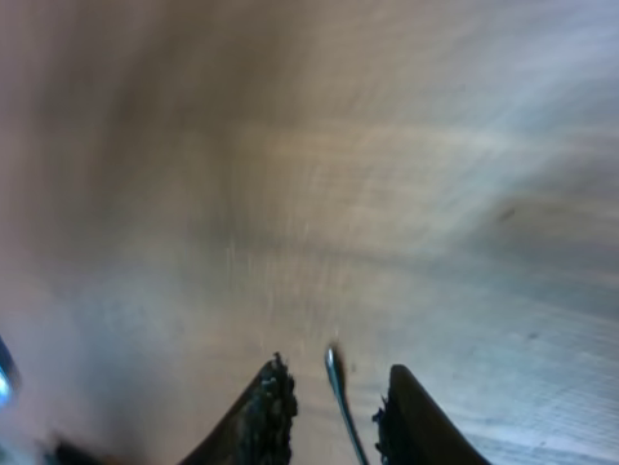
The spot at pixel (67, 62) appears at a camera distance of 371 millimeters.
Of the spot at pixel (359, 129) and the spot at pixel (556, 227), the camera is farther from the spot at pixel (359, 129).
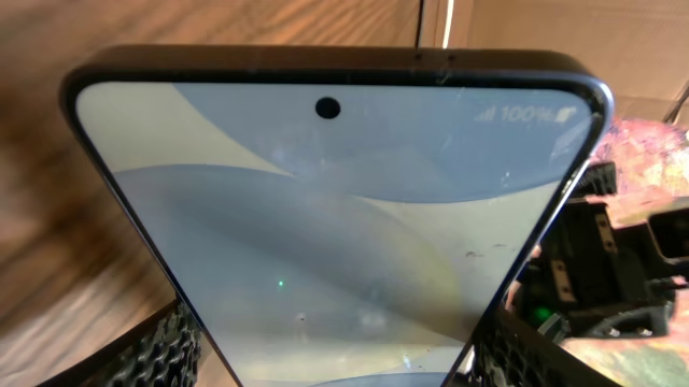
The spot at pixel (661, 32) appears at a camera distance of 636 millimeters.
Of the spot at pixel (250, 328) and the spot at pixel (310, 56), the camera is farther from the spot at pixel (250, 328).
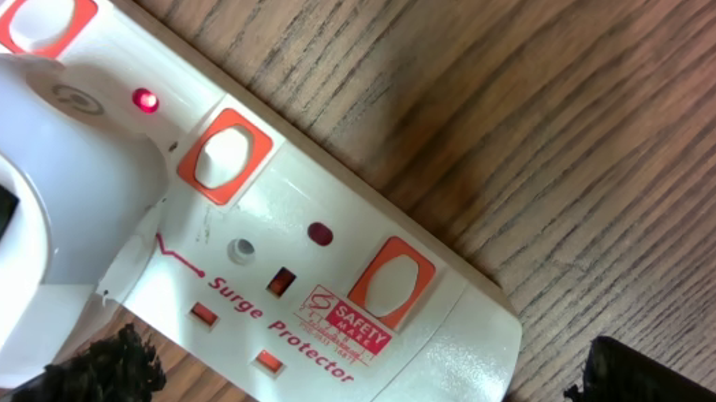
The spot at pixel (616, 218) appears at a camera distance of 131 millimeters.
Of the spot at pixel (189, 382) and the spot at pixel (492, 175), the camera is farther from the spot at pixel (189, 382).
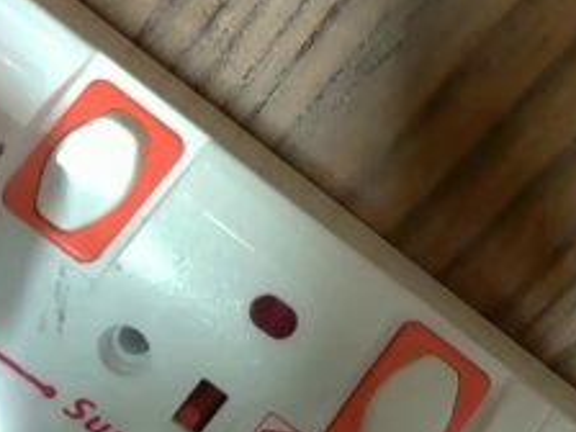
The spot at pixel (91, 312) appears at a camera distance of 118 millimeters.
